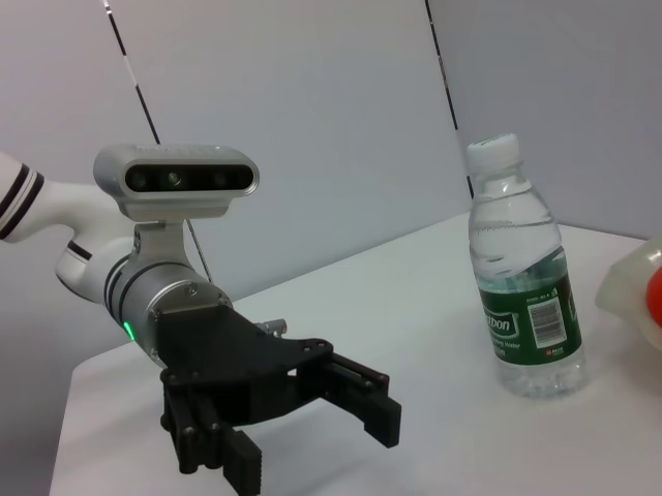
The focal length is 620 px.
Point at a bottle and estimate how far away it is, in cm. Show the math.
Pixel: (521, 285)
Edges: (489, 139), (552, 397)
Size in the image = sqrt((552 - 489)^2 + (397 - 139)^2) = 266 px
True size: about 17.9 cm
Depth = focal length * true size / size in the image = 620 * 17.9 / 266 = 41.7 cm
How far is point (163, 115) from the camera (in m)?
0.785
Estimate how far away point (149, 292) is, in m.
0.374
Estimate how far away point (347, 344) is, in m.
0.609
